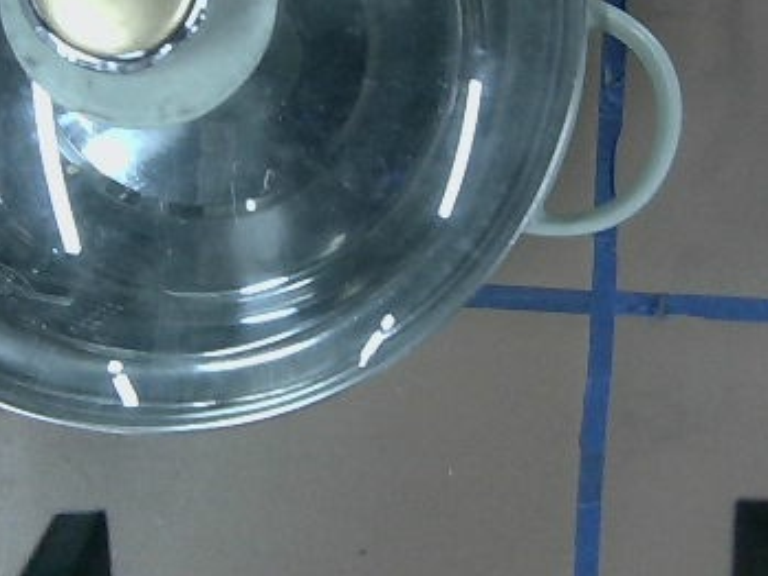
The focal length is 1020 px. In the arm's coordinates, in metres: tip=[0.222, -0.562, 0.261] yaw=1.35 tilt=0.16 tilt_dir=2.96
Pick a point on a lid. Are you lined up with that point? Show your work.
Lid: pixel (155, 3)
Spot straight below the gripper: (376, 327)
Error right in the picture ~ -0.050 m
Error up in the picture ~ 0.096 m
Picture right, in the arm's axes = (cos(yaw), sin(yaw)) = (cos(1.35), sin(1.35)) = (0.219, 0.976)
Picture up, in the arm's axes = (-sin(yaw), cos(yaw)) = (-0.976, 0.219)
Move = error right * picture right + error up * picture up = -0.050 * (0.219, 0.976) + 0.096 * (-0.976, 0.219) = (-0.105, -0.028) m
New position = tip + move = (0.222, -0.562) + (-0.105, -0.028) = (0.117, -0.590) m
Distance to move = sqrt((-0.105)**2 + (-0.028)**2) = 0.109 m
Lined up (within 0.02 m)? 0.109 >= 0.02, so no
